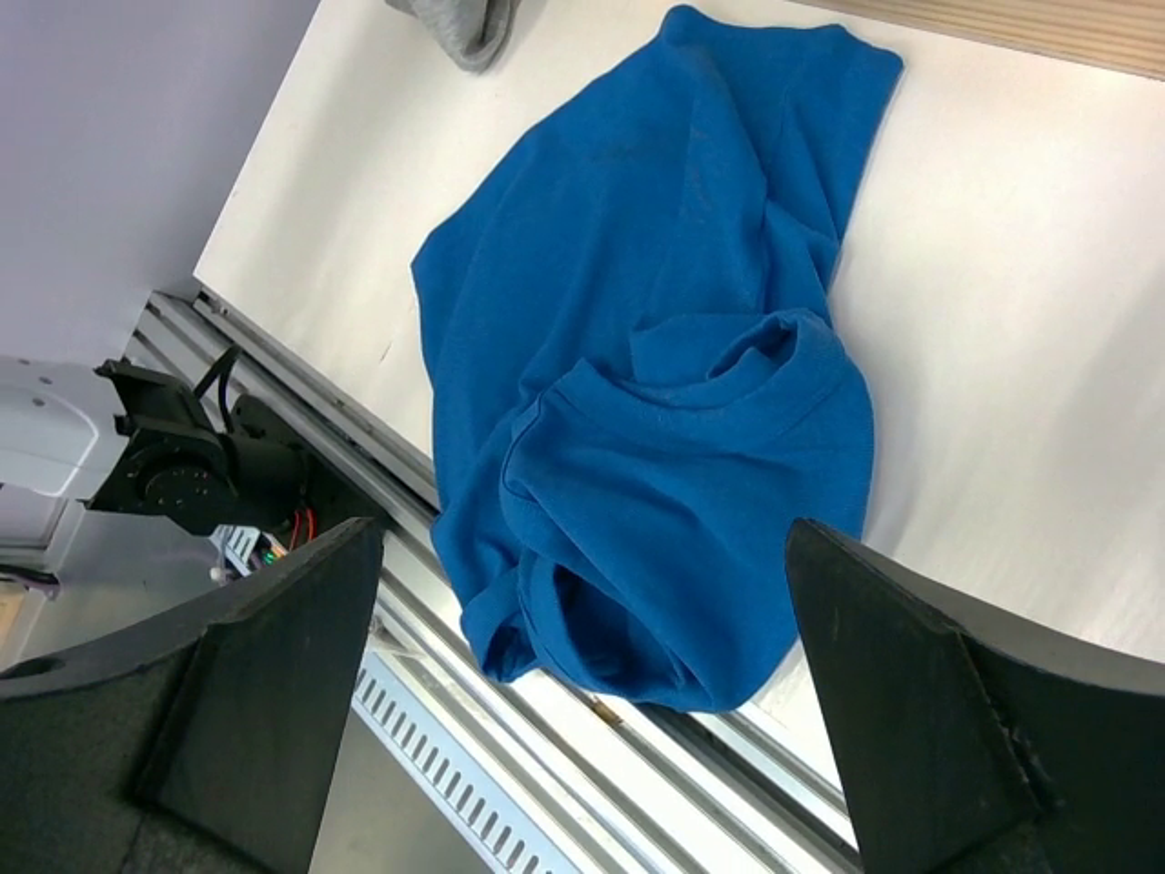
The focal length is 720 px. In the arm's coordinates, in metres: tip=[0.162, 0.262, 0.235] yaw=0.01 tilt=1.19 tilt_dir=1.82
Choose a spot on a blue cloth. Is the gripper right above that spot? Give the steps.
Blue cloth: pixel (648, 392)
Where the gripper would land: (831, 584)
Error right in the image ~ -0.076 m
Error up in the image ~ 0.099 m
Image right, in the arm's axes = (cos(yaw), sin(yaw)) = (cos(0.01), sin(0.01)) = (1.000, 0.010)
Image up, in the arm's axes = (-sin(yaw), cos(yaw)) = (-0.010, 1.000)
Move = error right * image right + error up * image up = -0.076 * (1.000, 0.010) + 0.099 * (-0.010, 1.000) = (-0.077, 0.098) m
Goal = tip + move = (0.162, 0.262) + (-0.077, 0.098) = (0.085, 0.360) m
Length of the move = sqrt((-0.077)**2 + 0.098**2) = 0.125 m
Lined up (within 0.02 m)? 0.125 >= 0.02, so no
